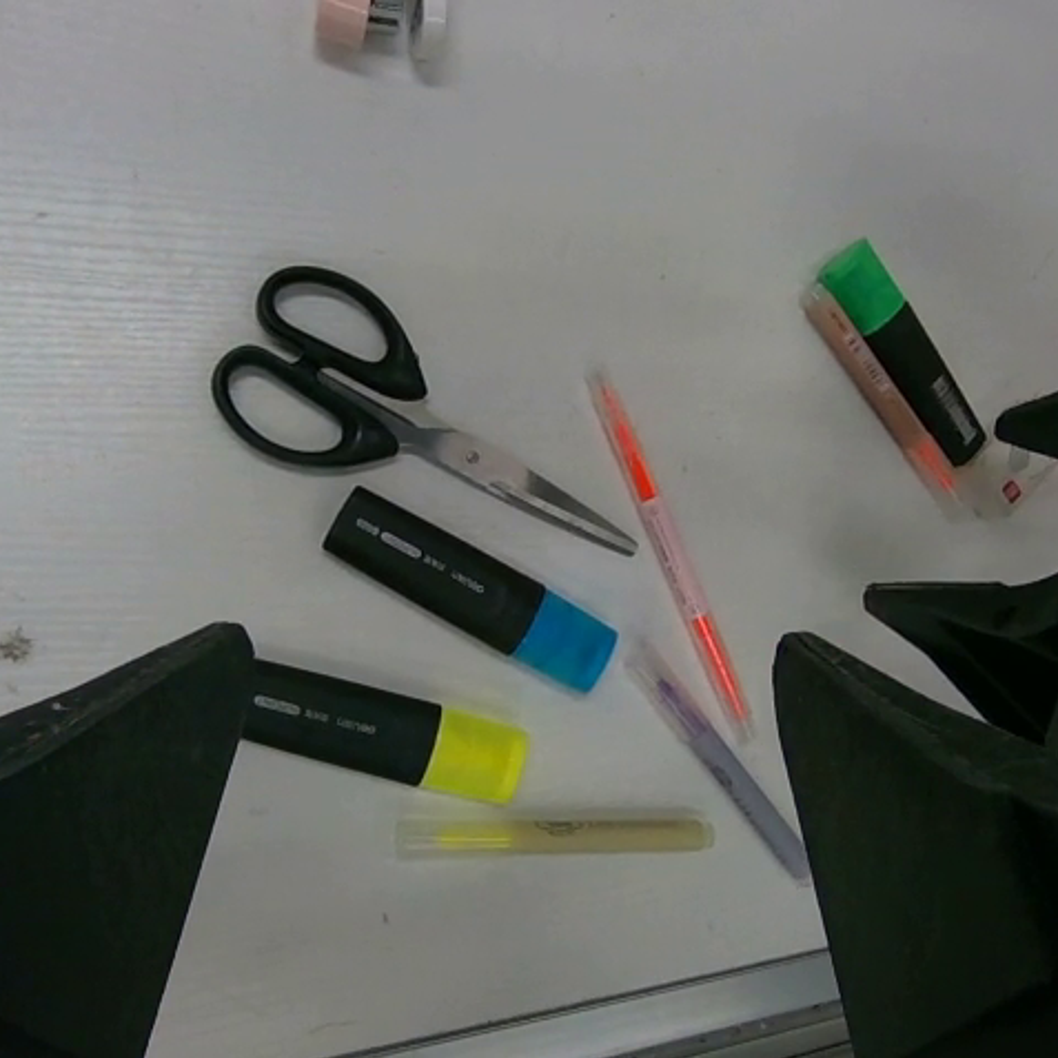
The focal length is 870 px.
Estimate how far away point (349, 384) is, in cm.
28.6
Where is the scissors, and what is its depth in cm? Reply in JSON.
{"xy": [382, 415], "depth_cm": 28.8}
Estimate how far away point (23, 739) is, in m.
0.09
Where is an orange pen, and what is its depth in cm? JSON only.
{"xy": [653, 511], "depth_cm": 32.2}
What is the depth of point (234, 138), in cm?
28.0
